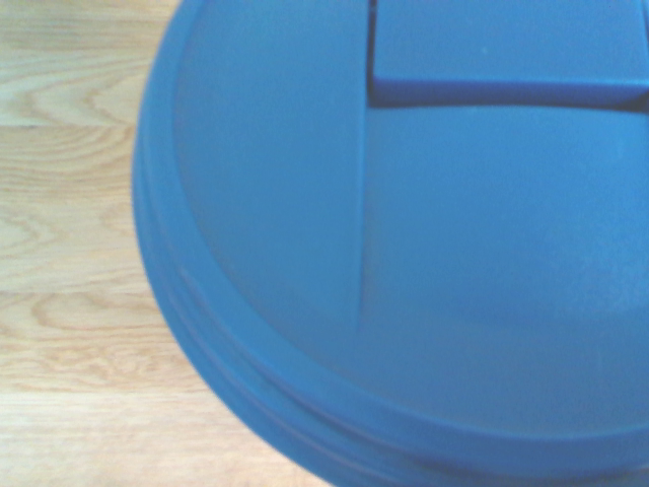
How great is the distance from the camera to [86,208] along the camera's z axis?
32.8cm

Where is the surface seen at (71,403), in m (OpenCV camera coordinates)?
(-0.118, 0.077, 0.289)

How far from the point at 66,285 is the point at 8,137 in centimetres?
9.8

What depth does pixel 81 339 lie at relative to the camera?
300 mm

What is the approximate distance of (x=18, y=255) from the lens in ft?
1.041

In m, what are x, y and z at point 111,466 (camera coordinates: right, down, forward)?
(-0.096, 0.102, 0.278)

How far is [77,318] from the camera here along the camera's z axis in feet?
0.998

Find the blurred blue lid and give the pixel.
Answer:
[407, 255]

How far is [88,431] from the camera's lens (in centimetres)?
28.4

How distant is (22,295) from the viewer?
30.9 centimetres

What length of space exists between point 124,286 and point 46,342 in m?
0.044

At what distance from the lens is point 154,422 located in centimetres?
28.5

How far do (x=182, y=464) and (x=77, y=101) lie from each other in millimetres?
209

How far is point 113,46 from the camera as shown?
36.9 centimetres
